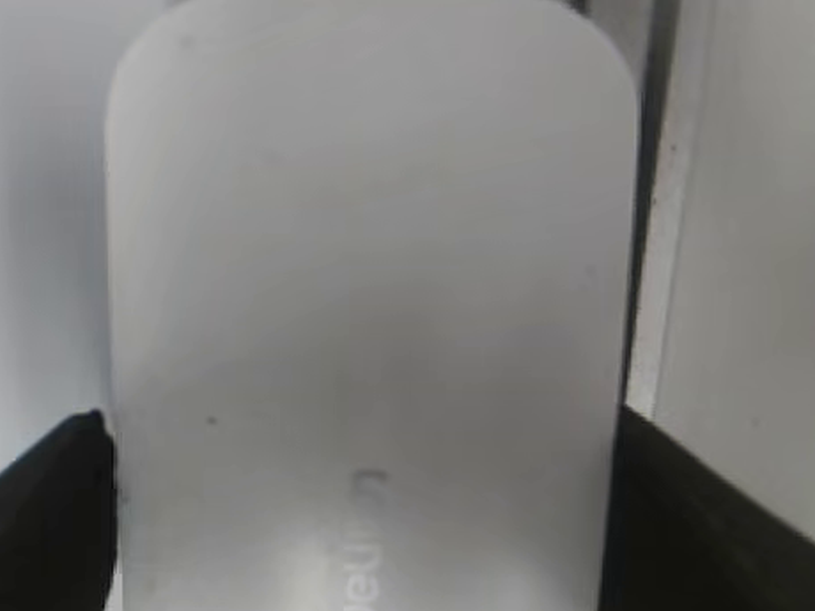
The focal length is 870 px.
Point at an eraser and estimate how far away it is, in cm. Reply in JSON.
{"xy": [358, 374], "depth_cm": 10.4}
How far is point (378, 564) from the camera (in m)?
0.108
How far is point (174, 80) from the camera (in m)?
0.099
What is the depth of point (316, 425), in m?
0.105
